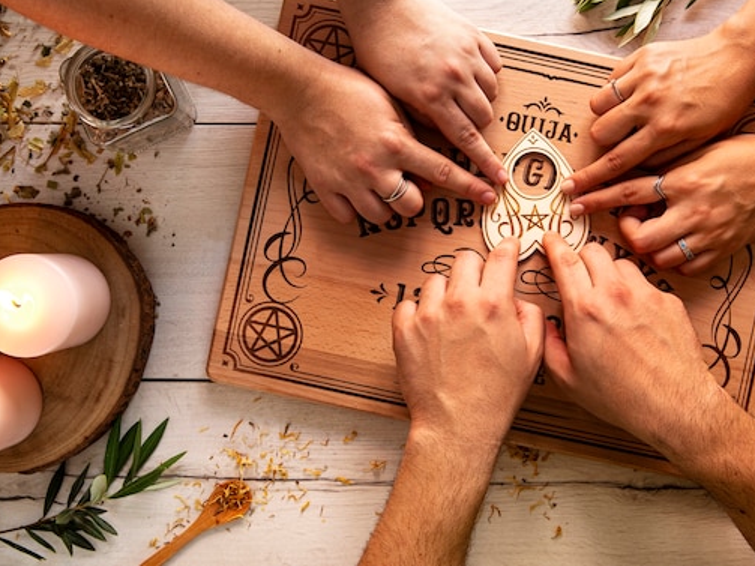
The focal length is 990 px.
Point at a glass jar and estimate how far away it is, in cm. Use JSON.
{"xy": [123, 101], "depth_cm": 66.9}
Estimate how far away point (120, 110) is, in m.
0.670
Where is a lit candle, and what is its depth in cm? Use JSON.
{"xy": [41, 304], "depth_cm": 61.8}
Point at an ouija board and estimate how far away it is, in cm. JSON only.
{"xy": [374, 267], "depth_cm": 68.3}
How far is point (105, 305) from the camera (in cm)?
67.3
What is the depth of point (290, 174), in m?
0.690
